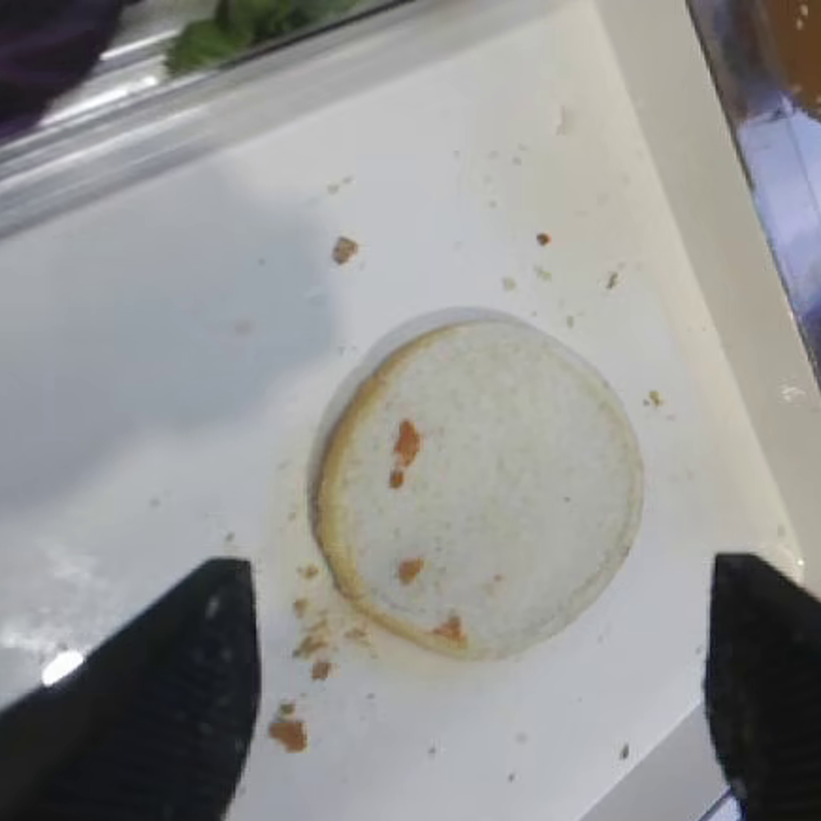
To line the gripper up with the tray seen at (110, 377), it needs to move 8 centimetres to the left.
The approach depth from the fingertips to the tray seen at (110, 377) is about 9 centimetres.
